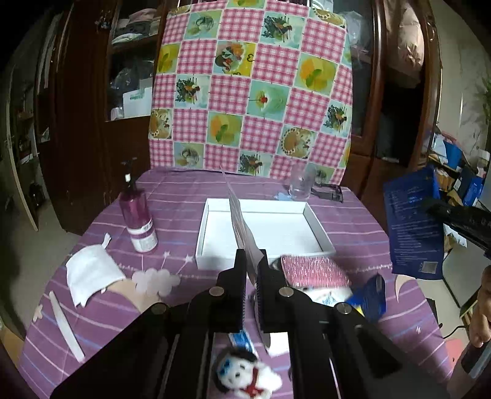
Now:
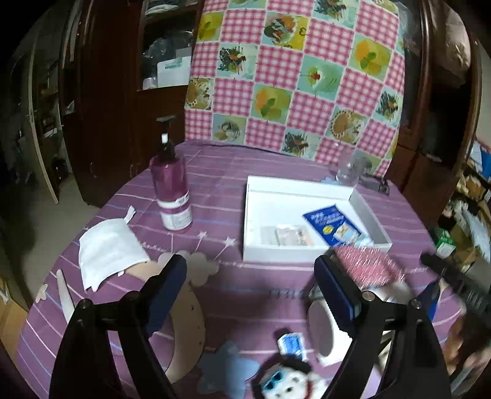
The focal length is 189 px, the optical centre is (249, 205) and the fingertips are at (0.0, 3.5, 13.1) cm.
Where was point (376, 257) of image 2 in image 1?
[318, 262]
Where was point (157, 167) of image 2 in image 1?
[124, 201]
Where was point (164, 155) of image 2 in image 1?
[128, 190]
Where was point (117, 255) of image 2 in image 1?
[99, 275]
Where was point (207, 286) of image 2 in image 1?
[171, 295]
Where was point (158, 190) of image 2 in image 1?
[126, 219]
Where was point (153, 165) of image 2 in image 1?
[121, 199]
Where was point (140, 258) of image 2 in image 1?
[117, 277]
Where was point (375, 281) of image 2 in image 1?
[314, 283]
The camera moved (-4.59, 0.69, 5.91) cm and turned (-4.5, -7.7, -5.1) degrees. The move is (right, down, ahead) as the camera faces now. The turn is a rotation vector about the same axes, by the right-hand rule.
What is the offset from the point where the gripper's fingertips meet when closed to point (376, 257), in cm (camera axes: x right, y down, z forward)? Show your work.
Match in image 1: (318, 262)
Lens distortion: too large to triangulate
Depth ≈ 21.8 cm
Right of the camera ≈ 18.2 cm
Down from the camera ≈ 7.3 cm
From the fingertips = (right, down, depth) - fingertips = (18.2, 7.3, 21.8) - (0.0, 3.5, 13.1) = (18.2, 3.8, 8.7) cm
Between the fingers? no
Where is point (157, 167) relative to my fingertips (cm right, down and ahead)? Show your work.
Match in image 1: (124, 201)
Lens distortion: too large to triangulate
Depth ≈ 23.8 cm
Right of the camera ≈ -12.9 cm
Down from the camera ≈ -5.4 cm
From the fingertips = (right, down, depth) - fingertips = (-12.9, -5.4, 23.8) - (0.0, 3.5, 13.1) = (-12.9, -8.9, 10.7) cm
Between the fingers? no
